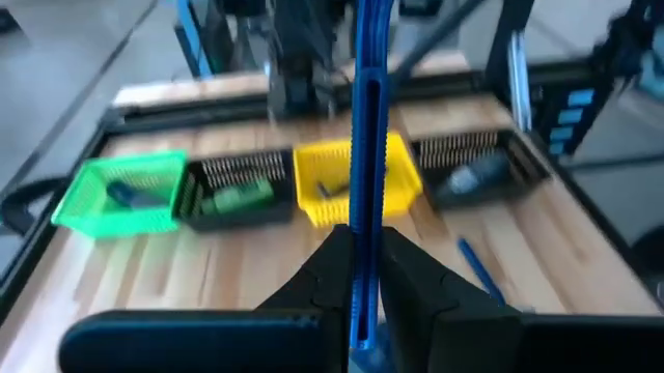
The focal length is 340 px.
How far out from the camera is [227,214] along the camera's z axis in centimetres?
41.4

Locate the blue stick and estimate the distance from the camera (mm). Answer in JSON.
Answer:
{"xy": [365, 155], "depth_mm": 89}

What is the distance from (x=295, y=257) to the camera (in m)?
0.422

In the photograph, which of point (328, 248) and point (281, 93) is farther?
point (281, 93)

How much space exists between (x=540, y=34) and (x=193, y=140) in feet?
9.856

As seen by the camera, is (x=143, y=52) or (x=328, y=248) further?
(x=143, y=52)

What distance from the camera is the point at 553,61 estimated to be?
0.673m

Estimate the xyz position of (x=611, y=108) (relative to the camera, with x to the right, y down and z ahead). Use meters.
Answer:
(1.684, -0.493, 2.019)

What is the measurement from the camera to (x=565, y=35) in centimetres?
258.0

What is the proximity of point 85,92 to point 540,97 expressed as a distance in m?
2.998

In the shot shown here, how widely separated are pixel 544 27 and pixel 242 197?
125.60 inches

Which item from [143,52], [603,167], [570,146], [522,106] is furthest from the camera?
[143,52]

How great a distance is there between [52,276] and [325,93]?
1.580ft

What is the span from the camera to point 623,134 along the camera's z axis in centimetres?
184.6

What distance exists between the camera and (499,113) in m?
0.595

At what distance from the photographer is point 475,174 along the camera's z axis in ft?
1.452

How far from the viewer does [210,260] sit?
0.426 m

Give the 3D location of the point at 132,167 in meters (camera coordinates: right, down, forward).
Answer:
(-0.298, -0.033, 0.493)
